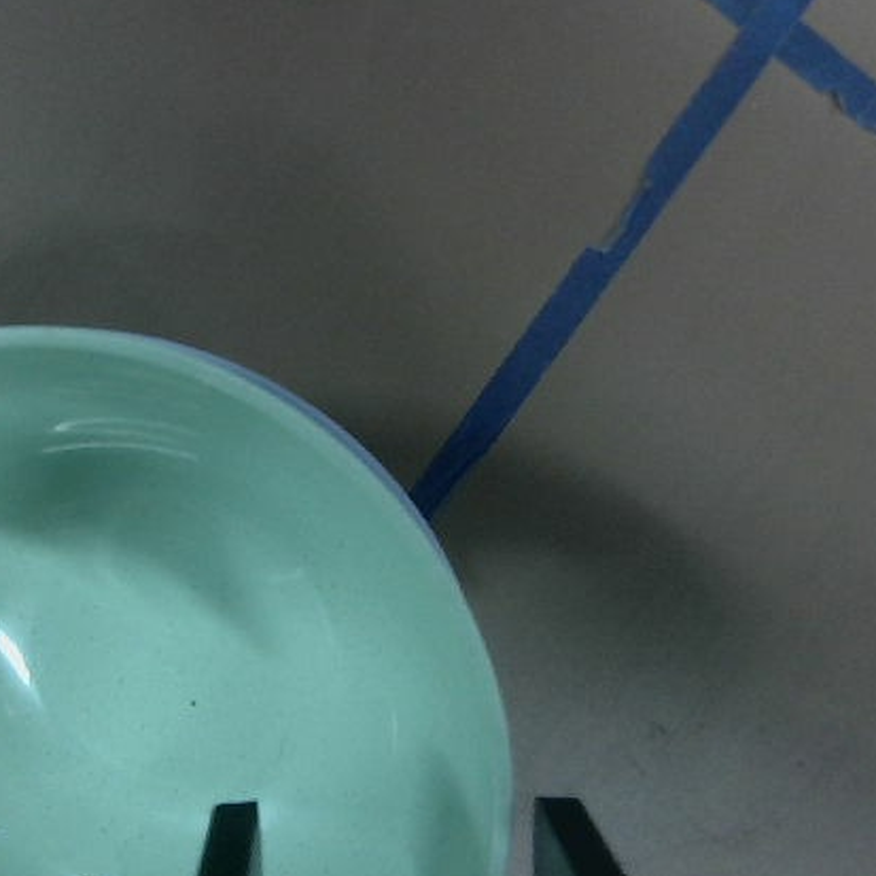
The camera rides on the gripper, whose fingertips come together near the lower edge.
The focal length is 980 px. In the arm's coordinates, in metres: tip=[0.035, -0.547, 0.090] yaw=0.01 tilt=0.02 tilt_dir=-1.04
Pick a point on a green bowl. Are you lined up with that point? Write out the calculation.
Green bowl: pixel (39, 594)
Spot straight below the gripper: (375, 737)
Error right in the picture ~ -0.079 m
Error up in the picture ~ 0.027 m
Picture right, in the arm's axes = (cos(yaw), sin(yaw)) = (cos(0.01), sin(0.01)) = (1.000, 0.010)
Picture up, in the arm's axes = (-sin(yaw), cos(yaw)) = (-0.010, 1.000)
Move = error right * picture right + error up * picture up = -0.079 * (1.000, 0.010) + 0.027 * (-0.010, 1.000) = (-0.079, 0.026) m
Target = tip + move = (0.035, -0.547) + (-0.079, 0.026) = (-0.044, -0.521) m
Length of the move = sqrt((-0.079)**2 + 0.026**2) = 0.083 m
Lined up (within 0.02 m)? 0.083 >= 0.02, so no
